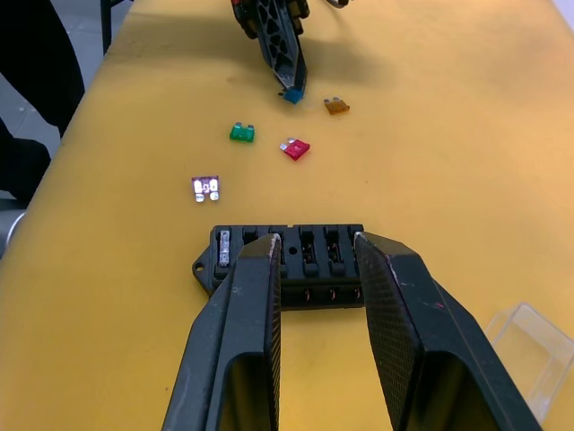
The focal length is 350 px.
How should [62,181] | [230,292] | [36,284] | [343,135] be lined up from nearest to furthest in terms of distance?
[230,292] < [36,284] < [62,181] < [343,135]

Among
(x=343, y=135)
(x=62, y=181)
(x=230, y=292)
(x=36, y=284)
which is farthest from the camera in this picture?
(x=343, y=135)

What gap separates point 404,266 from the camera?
0.242 feet

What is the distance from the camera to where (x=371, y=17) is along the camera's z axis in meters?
0.386

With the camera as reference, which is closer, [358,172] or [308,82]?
[358,172]

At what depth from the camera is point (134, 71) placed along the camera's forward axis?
29.1 centimetres

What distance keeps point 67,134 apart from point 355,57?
10.22 inches

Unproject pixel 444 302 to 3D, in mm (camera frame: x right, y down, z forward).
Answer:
(30, 17, 66)

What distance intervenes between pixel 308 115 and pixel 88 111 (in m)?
0.169

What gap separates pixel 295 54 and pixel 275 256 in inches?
9.91

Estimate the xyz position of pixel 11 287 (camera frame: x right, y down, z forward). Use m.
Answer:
(-0.148, 0.039, 0.185)

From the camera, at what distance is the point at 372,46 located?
35.6cm

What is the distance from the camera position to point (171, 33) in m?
0.324

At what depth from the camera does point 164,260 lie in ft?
0.674

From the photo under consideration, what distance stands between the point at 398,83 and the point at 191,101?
19.0cm

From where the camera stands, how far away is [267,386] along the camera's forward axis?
0.204 ft

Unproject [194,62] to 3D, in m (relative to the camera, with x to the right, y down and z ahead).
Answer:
(-0.082, -0.133, 0.306)

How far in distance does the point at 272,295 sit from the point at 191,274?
145mm

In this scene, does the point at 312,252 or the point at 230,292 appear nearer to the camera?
the point at 230,292

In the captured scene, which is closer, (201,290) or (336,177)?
(201,290)

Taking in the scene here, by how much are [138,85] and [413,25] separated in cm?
30.2

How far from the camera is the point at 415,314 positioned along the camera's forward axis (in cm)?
6.4

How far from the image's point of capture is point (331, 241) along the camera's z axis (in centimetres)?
19.9
